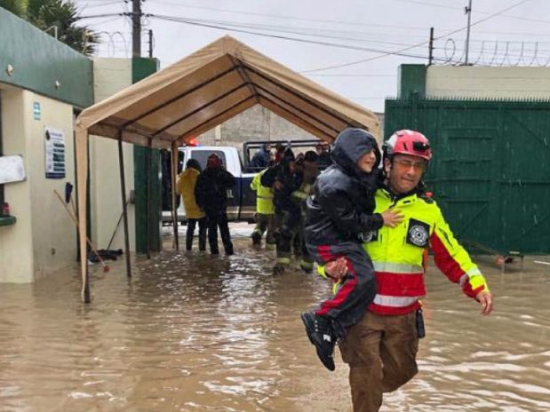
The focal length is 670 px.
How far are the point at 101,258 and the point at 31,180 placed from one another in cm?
213

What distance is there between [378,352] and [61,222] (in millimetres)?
7425

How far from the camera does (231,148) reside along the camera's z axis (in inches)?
672

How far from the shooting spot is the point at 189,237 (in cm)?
1254

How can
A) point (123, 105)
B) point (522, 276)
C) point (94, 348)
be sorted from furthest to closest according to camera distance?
point (522, 276), point (123, 105), point (94, 348)

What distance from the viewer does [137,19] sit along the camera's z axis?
23770mm

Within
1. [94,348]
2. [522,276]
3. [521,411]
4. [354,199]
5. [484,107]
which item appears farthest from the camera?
[484,107]

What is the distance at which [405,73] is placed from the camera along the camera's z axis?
12013 millimetres

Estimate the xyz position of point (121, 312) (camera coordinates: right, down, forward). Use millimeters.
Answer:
(-1656, 1154, 7201)

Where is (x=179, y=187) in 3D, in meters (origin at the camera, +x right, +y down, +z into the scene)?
(-1.73, -0.33, 12.05)

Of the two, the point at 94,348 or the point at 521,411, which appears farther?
the point at 94,348

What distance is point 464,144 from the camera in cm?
1165

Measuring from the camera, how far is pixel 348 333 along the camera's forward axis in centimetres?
360

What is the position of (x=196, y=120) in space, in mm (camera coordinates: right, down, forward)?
(-1380, -1515, 11777)

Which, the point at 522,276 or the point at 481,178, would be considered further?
the point at 481,178

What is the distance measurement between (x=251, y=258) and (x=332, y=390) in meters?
6.78

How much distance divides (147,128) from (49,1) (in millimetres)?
8540

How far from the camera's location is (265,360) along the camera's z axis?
18.1 feet

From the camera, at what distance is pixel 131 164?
11732 millimetres

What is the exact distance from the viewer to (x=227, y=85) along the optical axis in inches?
362

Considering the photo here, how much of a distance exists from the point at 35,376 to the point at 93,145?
671cm

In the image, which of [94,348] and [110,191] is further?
[110,191]

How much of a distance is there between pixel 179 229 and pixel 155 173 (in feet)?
15.7
